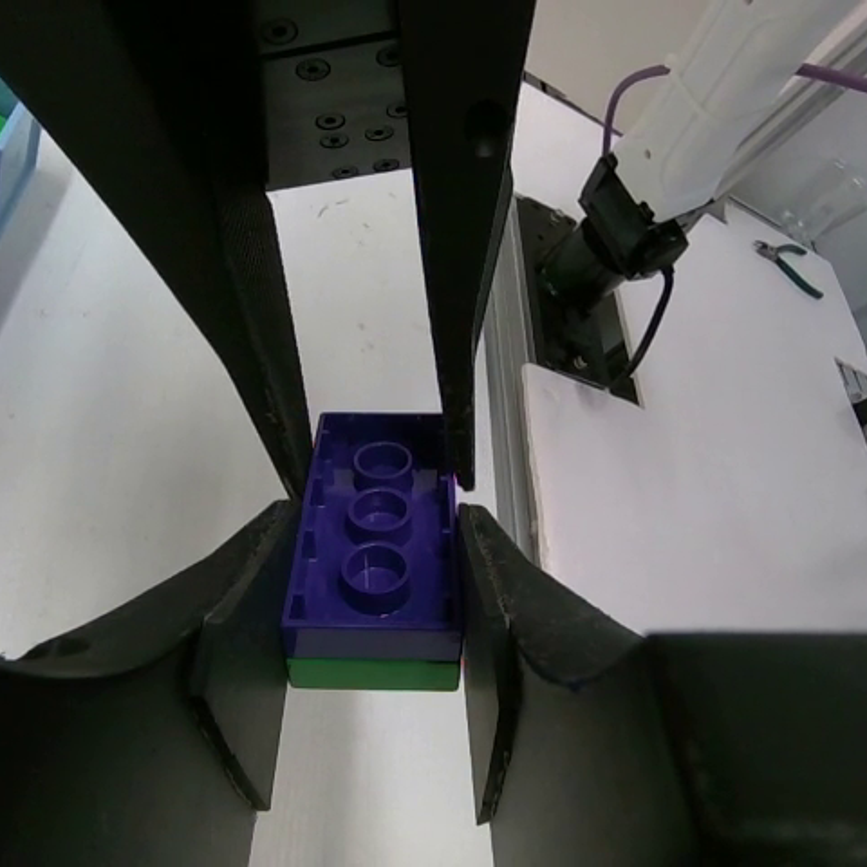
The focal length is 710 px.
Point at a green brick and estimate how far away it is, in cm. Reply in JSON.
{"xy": [414, 676], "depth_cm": 12.8}
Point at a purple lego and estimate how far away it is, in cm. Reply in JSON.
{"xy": [374, 595], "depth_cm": 12.7}
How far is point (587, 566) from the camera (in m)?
0.50
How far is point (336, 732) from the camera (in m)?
0.36
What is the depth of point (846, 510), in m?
0.72
